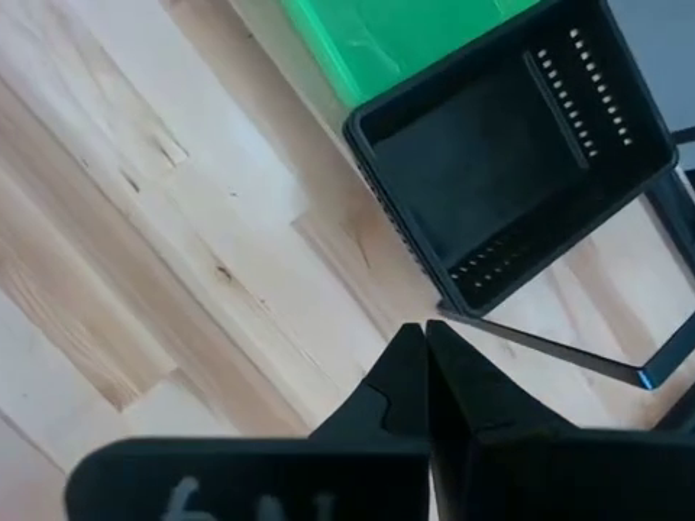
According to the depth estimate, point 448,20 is 29 centimeters from the camera.
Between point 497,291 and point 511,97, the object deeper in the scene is point 511,97.
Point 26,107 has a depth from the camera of 28 centimeters.
